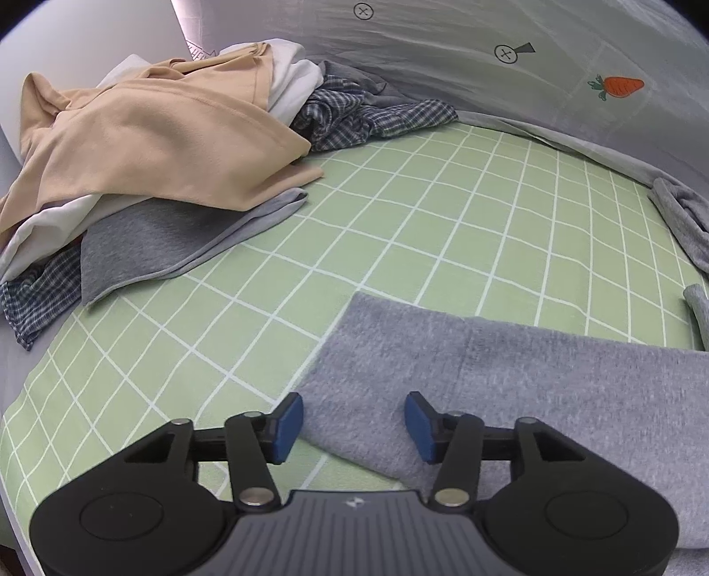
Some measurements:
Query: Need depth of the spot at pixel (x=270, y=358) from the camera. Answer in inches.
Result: approximately 7.5 inches
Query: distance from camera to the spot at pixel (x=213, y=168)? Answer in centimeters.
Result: approximately 21.1 centimeters
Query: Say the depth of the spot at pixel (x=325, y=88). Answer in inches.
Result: approximately 11.8 inches
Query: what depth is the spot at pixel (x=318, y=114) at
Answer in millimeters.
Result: approximately 280 millimeters
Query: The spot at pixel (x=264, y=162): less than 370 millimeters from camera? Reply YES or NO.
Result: YES
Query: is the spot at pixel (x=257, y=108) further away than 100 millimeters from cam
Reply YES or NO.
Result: YES
